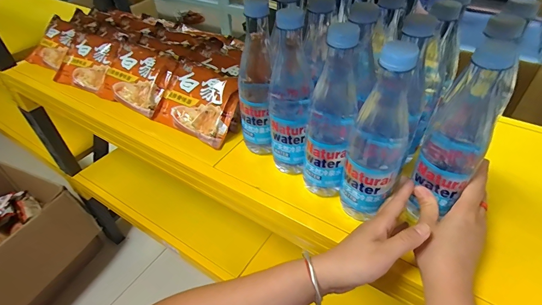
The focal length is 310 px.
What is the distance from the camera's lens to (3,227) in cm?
110.3

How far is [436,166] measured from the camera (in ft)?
1.154

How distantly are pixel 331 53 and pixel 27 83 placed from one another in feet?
2.504

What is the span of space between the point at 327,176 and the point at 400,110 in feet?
0.441

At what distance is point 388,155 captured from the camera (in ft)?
1.102

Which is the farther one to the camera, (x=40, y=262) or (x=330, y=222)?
(x=40, y=262)

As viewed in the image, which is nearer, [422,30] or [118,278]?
[422,30]

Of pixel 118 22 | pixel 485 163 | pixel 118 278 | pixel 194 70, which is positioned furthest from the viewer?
pixel 118 278

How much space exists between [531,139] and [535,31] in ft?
5.716

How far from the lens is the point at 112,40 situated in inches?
28.07

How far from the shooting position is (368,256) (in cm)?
31.1

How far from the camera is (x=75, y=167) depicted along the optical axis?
3.449 ft

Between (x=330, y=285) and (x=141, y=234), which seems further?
(x=141, y=234)

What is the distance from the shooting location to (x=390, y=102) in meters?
0.318

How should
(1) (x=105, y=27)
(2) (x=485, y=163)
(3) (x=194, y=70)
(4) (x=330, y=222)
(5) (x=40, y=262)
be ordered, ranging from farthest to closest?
(5) (x=40, y=262) → (1) (x=105, y=27) → (3) (x=194, y=70) → (4) (x=330, y=222) → (2) (x=485, y=163)

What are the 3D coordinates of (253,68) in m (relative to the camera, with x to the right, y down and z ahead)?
(-0.024, -0.116, 0.432)

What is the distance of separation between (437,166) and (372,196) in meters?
0.078

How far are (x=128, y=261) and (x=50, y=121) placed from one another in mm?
603

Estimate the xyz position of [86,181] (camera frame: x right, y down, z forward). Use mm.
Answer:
(-620, 96, 1053)

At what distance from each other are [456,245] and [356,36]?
0.769 ft

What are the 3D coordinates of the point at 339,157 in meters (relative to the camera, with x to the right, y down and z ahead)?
(0.086, 0.007, 0.393)

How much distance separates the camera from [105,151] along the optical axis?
1.116m

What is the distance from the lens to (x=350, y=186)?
1.250 feet
